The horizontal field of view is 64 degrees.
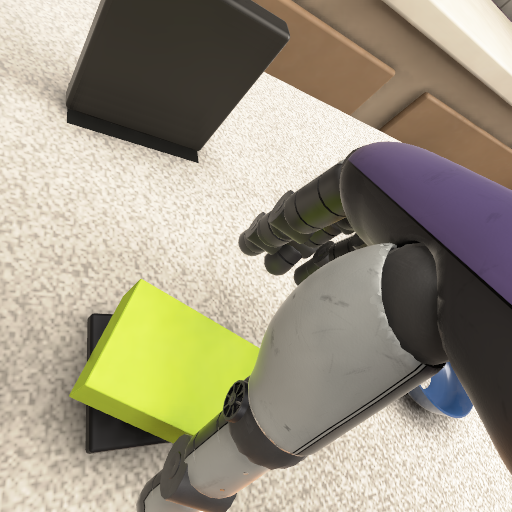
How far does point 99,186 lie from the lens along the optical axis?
38.5cm

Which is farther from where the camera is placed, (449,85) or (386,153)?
(449,85)

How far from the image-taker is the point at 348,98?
1017 millimetres

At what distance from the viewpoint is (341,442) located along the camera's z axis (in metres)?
0.423

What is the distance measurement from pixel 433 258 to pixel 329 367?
0.047 m

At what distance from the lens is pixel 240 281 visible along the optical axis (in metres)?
0.437

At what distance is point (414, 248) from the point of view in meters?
0.130

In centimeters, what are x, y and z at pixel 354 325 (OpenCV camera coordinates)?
(3.0, 2.1, 12.6)

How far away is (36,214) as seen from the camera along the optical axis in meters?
0.337

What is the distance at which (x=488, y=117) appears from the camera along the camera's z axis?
1.209m

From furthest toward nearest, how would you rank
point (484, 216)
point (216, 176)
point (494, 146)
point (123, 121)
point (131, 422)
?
point (494, 146) → point (216, 176) → point (123, 121) → point (131, 422) → point (484, 216)

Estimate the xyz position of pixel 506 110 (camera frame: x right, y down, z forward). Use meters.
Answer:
(0.727, -0.422, 1.194)

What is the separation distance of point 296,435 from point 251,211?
1.211 ft

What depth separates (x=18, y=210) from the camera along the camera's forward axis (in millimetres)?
330

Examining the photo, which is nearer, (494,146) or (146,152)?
(146,152)

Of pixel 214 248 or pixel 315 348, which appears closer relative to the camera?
pixel 315 348

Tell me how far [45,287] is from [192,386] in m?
0.141

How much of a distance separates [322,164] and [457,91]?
685 millimetres

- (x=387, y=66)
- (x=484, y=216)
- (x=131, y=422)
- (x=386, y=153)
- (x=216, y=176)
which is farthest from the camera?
(x=387, y=66)

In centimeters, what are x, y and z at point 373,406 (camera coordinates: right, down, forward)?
(3.9, 5.0, 13.6)

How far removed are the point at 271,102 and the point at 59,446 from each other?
1.759ft

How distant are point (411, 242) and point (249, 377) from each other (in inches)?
3.40

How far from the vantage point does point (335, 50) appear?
0.885m
